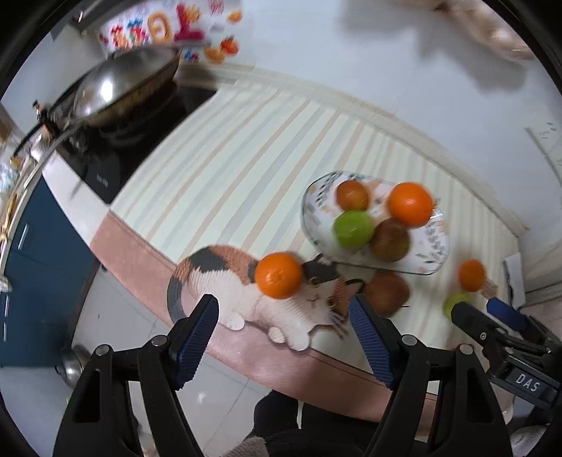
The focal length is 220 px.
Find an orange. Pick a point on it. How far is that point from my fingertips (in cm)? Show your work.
Where the fingertips would meet: at (282, 294), depth ≈ 13.1 cm
Orange: at (278, 272), depth ≈ 26.8 cm
Ahead = object depth - fingertip depth = 26.8 - 13.1 = 13.7 cm
Right of the fingertips ≈ -0.6 cm
Down from the fingertips ≈ 0.7 cm
Straight-line distance = √(ahead² + right² + down²) = √(13.7² + (-0.6)² + 0.7²) = 13.7 cm
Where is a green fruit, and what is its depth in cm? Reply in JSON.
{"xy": [354, 227], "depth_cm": 28.1}
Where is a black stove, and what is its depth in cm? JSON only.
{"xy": [106, 154], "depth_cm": 38.8}
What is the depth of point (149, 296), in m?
0.294
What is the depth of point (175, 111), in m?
0.434
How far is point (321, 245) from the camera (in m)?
0.309
